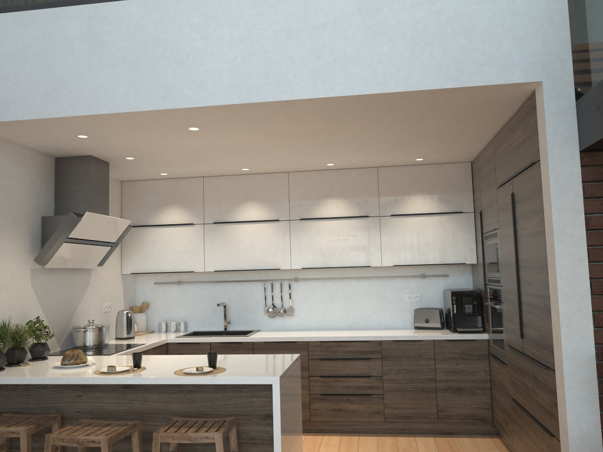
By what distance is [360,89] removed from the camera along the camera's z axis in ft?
9.62

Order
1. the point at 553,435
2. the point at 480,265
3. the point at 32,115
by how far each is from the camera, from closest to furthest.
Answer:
the point at 553,435 < the point at 32,115 < the point at 480,265

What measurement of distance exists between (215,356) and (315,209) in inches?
86.5

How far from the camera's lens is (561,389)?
2.70 meters

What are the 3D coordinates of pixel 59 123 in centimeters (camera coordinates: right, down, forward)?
(-153, -65, 332)

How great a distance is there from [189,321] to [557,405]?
3.65 meters

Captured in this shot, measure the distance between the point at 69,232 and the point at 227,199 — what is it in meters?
1.64

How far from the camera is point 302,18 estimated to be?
3.02 meters

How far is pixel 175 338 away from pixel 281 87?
110 inches

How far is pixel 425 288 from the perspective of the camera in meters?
5.12

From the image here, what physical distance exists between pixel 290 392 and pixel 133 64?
86.8 inches

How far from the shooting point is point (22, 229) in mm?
3790

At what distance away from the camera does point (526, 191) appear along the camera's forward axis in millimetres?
3167

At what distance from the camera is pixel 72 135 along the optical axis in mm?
3579

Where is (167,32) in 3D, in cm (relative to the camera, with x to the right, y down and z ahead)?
(-80, -116, 313)

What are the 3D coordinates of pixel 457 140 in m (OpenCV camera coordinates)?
(1.20, -0.66, 4.03)

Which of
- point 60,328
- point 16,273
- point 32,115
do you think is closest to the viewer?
point 32,115

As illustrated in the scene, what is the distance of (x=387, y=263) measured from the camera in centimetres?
488

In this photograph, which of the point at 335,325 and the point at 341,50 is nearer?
the point at 341,50

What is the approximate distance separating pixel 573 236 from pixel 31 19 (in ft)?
11.2

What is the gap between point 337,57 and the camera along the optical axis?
9.74ft

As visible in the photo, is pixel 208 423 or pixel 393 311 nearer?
pixel 208 423

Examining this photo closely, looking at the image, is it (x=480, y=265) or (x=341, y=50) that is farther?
(x=480, y=265)
